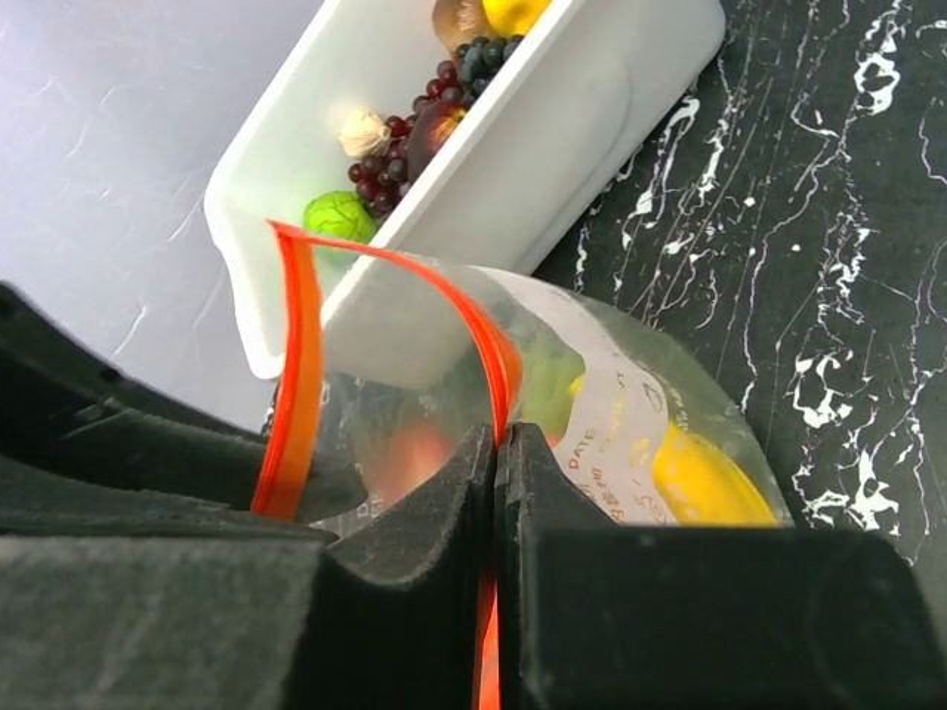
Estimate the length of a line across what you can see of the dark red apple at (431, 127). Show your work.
Physical span ≈ 6.4 cm
Opposite edges: (407, 160), (453, 100)
Apparent span = √((453 - 407)² + (160 - 100)²) = 76 px
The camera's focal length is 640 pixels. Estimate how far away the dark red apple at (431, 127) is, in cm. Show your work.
Depth = focal length × physical span / apparent span = 640 × 6.4 / 76 = 53.9 cm
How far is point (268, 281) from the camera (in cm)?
52.7
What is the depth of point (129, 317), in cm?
63.8
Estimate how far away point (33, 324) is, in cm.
18.8
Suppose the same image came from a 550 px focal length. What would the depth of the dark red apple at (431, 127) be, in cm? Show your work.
Depth = focal length × physical span / apparent span = 550 × 6.4 / 76 = 46.3 cm
